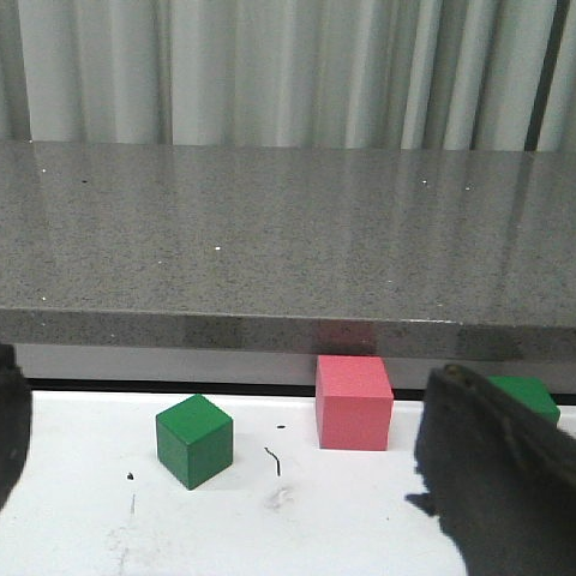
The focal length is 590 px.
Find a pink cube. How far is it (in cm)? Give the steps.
Location: (353, 393)
Endpoints: (353, 448), (355, 356)
Apparent span = √((355 − 353)² + (448 − 356)²) = 92 px
Real span ≈ 8.2 cm
Distance = focal length × real span ÷ apparent span = 590 × 8.2 ÷ 92 = 52.6 cm
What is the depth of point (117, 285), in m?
0.611
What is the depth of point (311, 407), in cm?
58.3
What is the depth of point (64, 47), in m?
1.073
